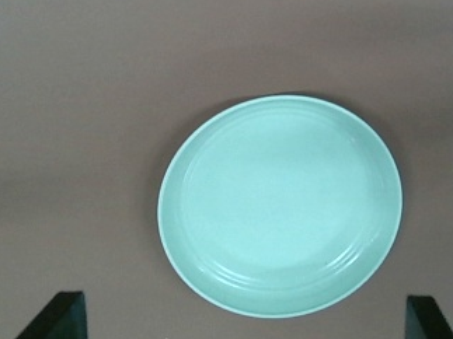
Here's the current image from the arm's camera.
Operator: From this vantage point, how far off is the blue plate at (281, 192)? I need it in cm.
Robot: Roughly 45.7 centimetres.
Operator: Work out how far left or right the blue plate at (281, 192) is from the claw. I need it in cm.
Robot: 0.9 centimetres right.
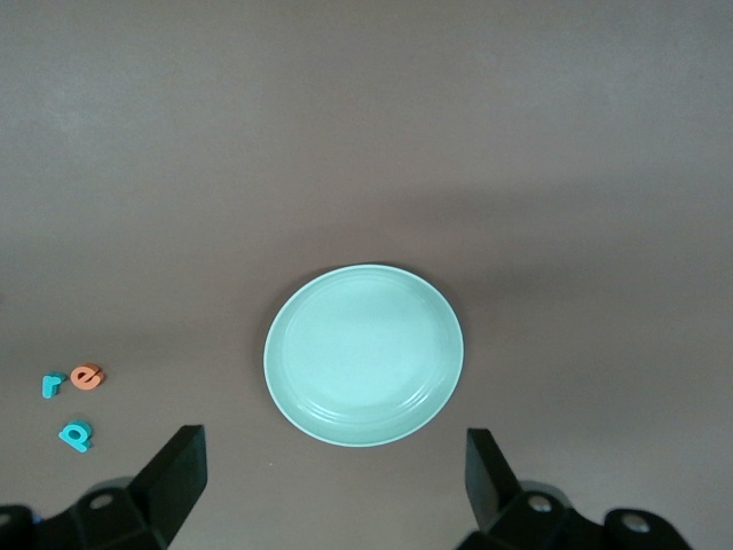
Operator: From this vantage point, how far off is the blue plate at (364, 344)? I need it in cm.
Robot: Roughly 45.6 centimetres.
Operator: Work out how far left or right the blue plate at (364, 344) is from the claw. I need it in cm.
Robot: 0.9 centimetres right.
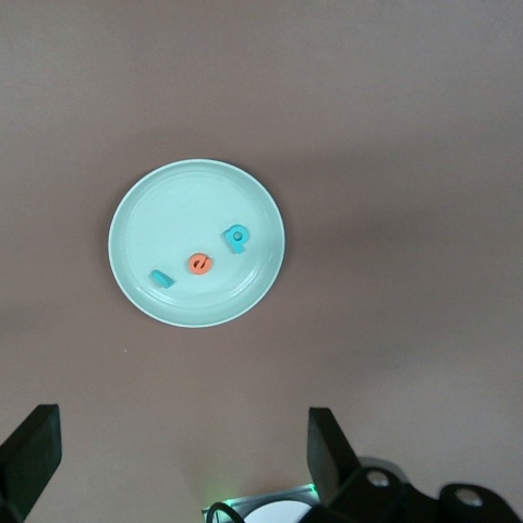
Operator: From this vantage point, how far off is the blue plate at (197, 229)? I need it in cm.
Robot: Roughly 49.0 centimetres.
